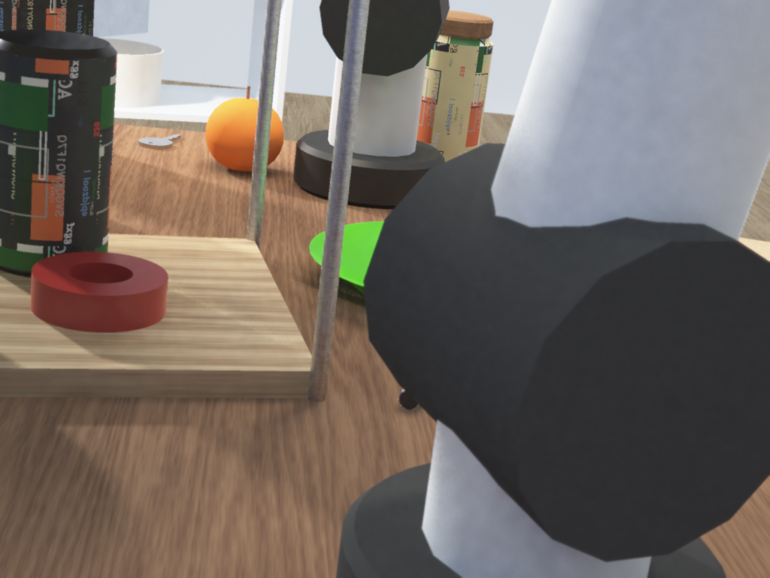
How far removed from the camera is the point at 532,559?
1.284 ft

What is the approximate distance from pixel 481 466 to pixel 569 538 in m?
0.04

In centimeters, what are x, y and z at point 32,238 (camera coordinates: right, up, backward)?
(-18.4, 2.6, -66.8)

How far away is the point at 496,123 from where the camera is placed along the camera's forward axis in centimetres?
517.8

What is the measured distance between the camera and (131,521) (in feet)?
1.58

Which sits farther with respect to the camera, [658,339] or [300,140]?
[300,140]

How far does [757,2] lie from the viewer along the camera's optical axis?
0.35 m

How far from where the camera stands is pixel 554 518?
0.36 m

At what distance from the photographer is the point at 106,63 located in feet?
2.16

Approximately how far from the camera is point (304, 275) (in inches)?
30.67

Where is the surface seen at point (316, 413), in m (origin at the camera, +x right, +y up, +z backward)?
(-0.032, -0.057, -0.592)

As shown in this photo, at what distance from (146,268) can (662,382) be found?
362mm

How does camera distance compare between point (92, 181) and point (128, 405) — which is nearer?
point (128, 405)

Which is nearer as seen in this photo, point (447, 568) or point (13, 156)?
point (447, 568)

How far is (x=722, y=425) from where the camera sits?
37.2 cm

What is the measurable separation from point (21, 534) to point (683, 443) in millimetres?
241

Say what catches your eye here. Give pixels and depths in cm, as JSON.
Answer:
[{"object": "key", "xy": [159, 142], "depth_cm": 104.7}, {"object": "jar", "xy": [456, 84], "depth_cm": 103.1}]

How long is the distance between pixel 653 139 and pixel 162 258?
43.1 centimetres
